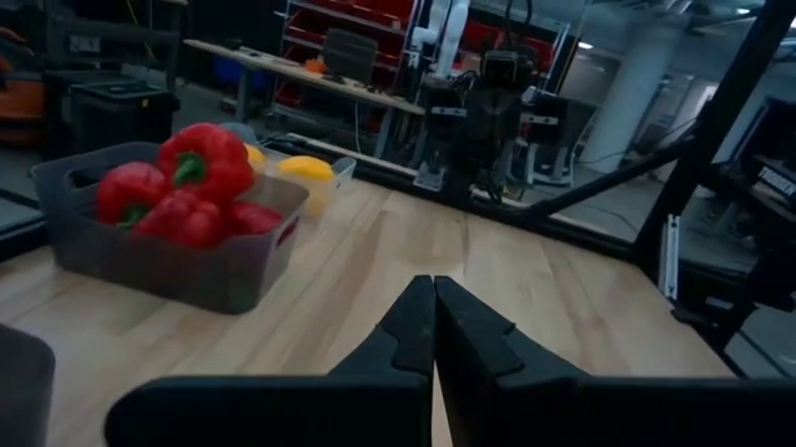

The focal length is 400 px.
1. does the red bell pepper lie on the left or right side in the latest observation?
left
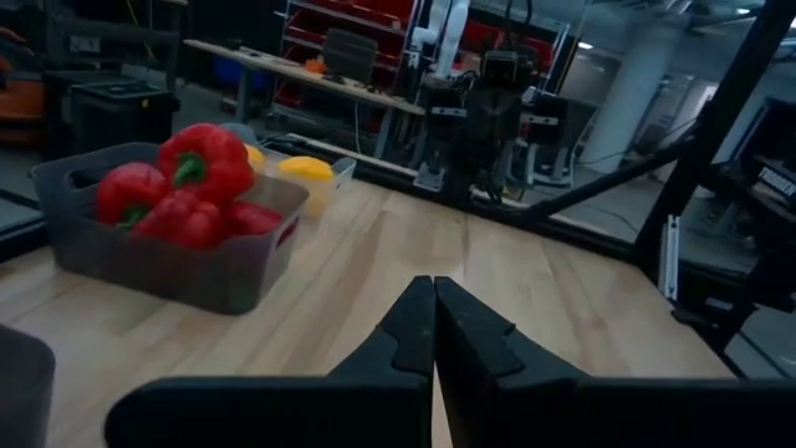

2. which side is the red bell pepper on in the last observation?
left
